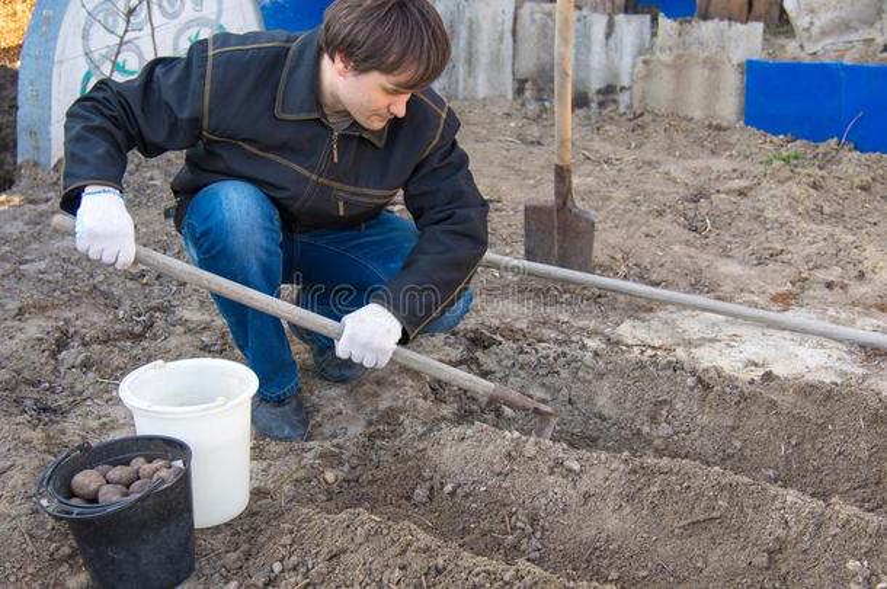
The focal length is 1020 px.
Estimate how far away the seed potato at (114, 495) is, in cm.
220.1
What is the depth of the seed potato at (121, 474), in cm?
227.0
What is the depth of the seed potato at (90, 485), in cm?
223.4
